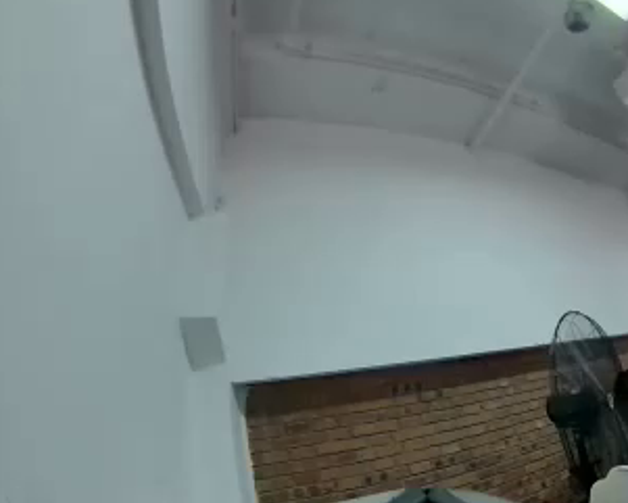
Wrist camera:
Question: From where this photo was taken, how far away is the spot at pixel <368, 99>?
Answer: roughly 7.0 feet

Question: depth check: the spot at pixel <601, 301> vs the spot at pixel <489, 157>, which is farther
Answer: the spot at pixel <489, 157>

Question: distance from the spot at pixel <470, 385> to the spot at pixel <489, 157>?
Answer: roughly 6.0 feet

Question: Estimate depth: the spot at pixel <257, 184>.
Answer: roughly 6.2 feet

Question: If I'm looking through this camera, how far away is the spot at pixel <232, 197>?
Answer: roughly 6.0 feet

